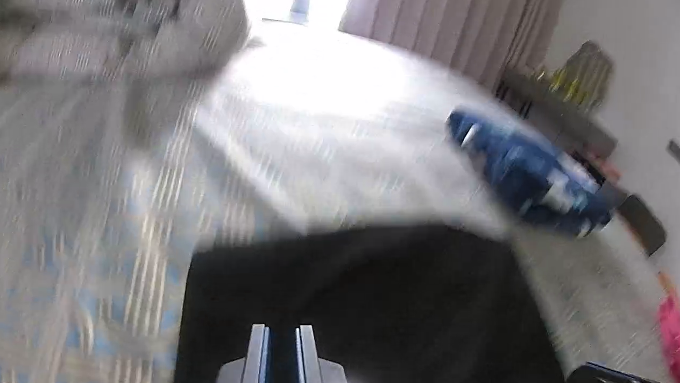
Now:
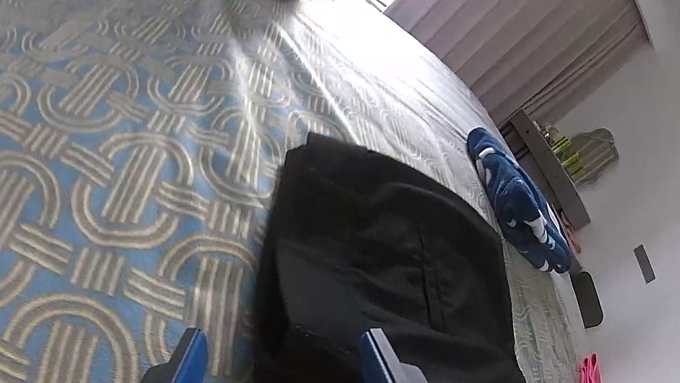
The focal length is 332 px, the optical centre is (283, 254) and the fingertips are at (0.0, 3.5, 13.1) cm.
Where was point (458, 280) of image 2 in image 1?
[459, 326]
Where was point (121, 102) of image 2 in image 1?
[31, 275]
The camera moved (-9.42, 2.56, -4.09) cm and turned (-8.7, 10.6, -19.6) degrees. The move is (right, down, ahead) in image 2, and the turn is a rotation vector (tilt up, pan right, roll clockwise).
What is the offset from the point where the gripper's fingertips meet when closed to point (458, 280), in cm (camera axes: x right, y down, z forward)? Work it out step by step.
In image 1: (459, 326)
Lens distortion: too large to triangulate
Estimated depth ~ 23.1 cm
Right of the camera ~ 13.5 cm
Down from the camera ~ 2.0 cm
Offset = (right, down, depth) - fingertips = (13.5, 2.0, 23.1) - (0.0, 3.5, 13.1) = (13.5, -1.5, 10.0) cm
If I closed now, would that point be between the fingertips? no
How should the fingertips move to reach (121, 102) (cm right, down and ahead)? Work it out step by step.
In image 1: (31, 275)
Lens distortion: too large to triangulate
Estimated depth ~ 18.7 cm
Right of the camera ~ -10.9 cm
Down from the camera ~ -10.2 cm
Offset = (right, down, depth) - fingertips = (-10.9, -10.2, 18.7) - (0.0, 3.5, 13.1) = (-10.9, -13.7, 5.6) cm
If I closed now, would that point be between the fingertips? no
